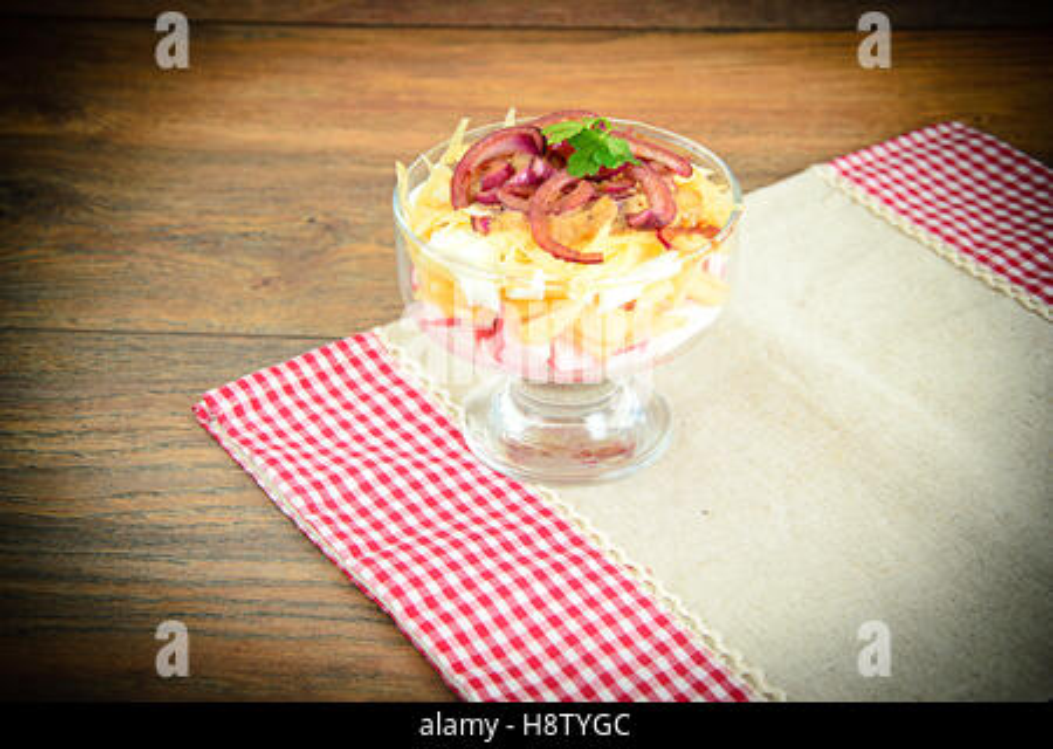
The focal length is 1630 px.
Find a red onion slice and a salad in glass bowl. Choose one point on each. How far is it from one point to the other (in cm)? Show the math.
Red onion slice: pixel (492, 153), depth ≈ 48.6 cm
Salad in glass bowl: pixel (567, 279), depth ≈ 44.8 cm
Gap across the image ≈ 4.5 cm
Depth gap = 48.6 - 44.8 = 3.8 cm
Total distance = sqrt(gap across the image^2 + depth gap^2) = sqrt(4.5^2 + 3.8^2) = 5.9 cm
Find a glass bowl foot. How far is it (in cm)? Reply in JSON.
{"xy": [567, 429], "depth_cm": 53.6}
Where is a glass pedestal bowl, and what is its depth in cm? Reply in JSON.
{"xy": [567, 335], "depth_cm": 46.2}
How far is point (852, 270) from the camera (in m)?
0.602
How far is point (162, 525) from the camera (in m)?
0.498
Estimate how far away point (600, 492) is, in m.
0.511
